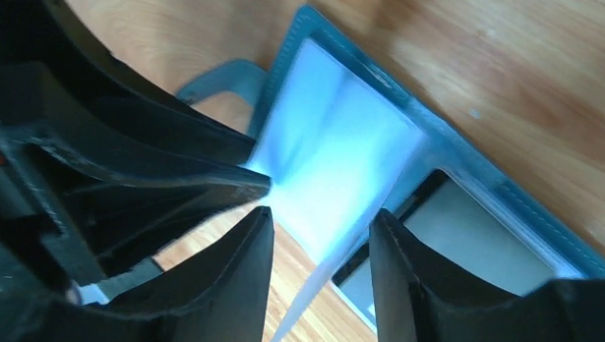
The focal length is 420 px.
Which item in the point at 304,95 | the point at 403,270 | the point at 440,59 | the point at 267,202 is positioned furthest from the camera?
the point at 267,202

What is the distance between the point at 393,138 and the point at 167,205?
9.3cm

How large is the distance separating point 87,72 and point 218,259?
84mm

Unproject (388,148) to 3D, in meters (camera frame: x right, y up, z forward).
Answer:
(0.034, 0.009, 0.164)

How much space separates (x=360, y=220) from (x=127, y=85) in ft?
0.352

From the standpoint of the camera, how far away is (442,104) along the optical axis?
0.149 metres

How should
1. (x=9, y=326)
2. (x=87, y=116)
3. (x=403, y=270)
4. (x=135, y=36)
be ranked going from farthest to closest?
(x=135, y=36), (x=87, y=116), (x=403, y=270), (x=9, y=326)

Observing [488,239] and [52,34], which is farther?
[488,239]

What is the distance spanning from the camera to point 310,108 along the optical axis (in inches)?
7.10

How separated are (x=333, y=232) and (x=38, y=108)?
133 millimetres

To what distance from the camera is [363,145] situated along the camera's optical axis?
17.1 cm

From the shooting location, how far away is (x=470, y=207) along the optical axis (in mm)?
152

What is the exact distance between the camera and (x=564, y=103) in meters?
0.125

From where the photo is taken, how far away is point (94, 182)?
130 mm

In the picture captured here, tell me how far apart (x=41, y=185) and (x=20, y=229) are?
0.109 ft

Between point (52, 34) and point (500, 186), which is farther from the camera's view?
point (500, 186)

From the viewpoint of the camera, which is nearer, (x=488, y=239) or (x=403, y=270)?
(x=403, y=270)

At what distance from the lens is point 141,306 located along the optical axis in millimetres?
66

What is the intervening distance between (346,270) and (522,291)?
0.078 meters

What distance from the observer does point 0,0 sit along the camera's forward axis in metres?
0.113

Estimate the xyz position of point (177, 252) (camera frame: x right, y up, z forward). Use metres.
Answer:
(-0.092, -0.060, 0.318)

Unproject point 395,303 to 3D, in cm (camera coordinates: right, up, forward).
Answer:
(2.0, -2.8, 8.9)

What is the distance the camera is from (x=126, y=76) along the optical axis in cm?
15.4
